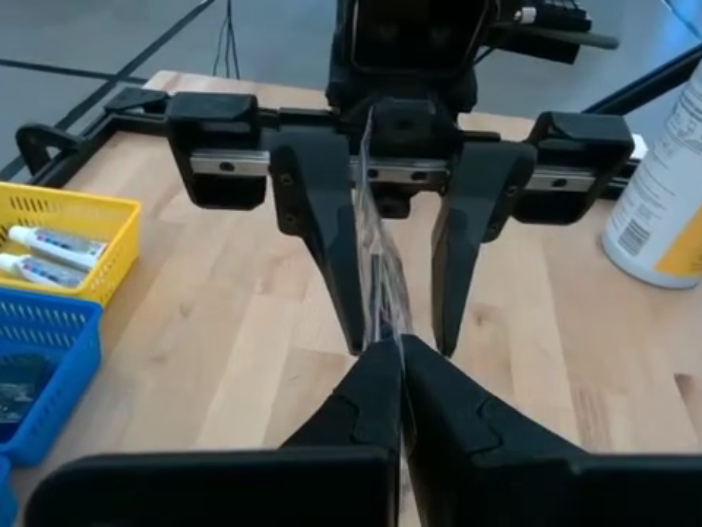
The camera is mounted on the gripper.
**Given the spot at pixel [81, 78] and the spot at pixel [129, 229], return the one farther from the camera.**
the spot at pixel [81, 78]

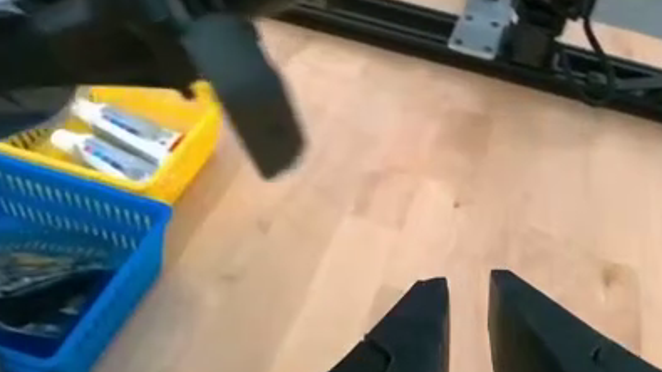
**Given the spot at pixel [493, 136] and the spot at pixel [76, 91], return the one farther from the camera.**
the spot at pixel [493, 136]

